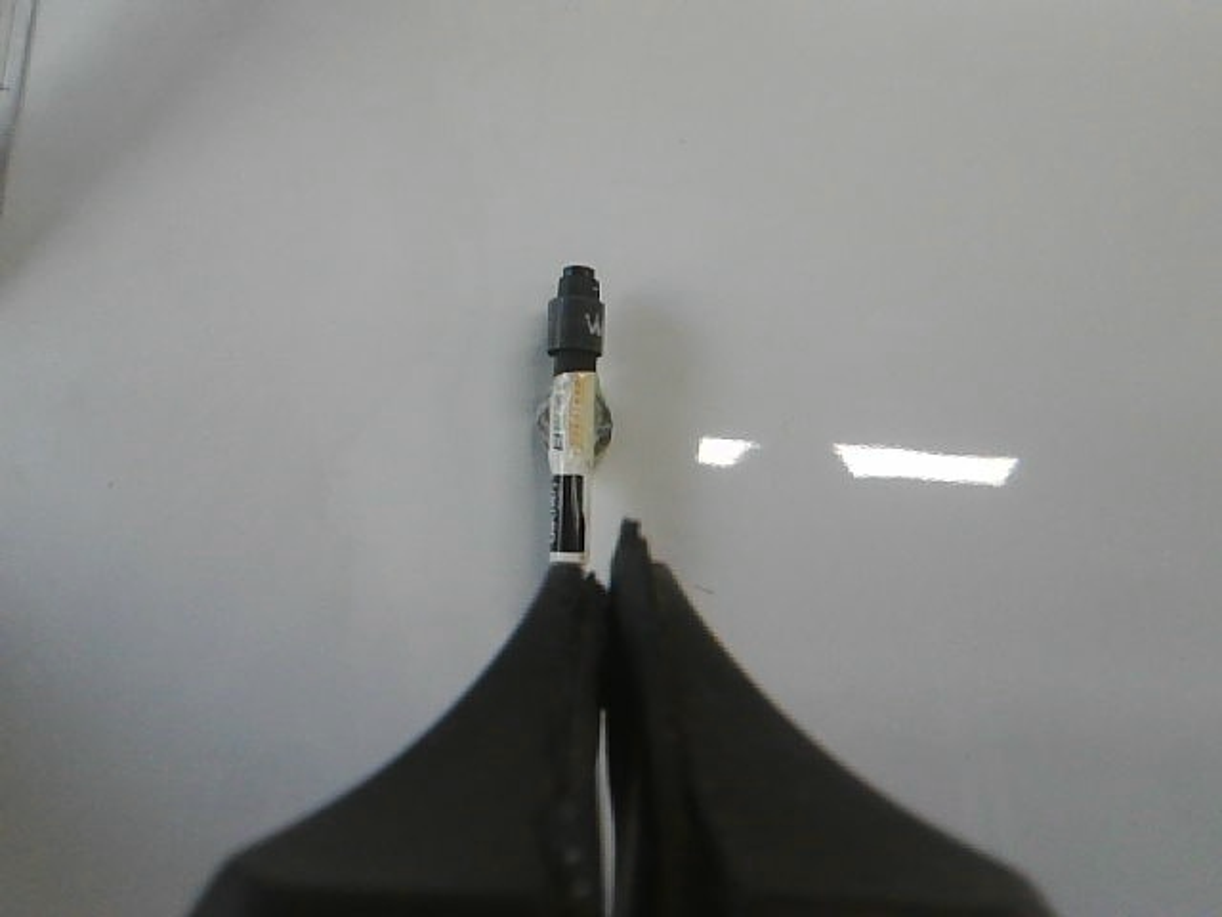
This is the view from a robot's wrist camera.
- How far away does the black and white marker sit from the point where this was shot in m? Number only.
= 0.349
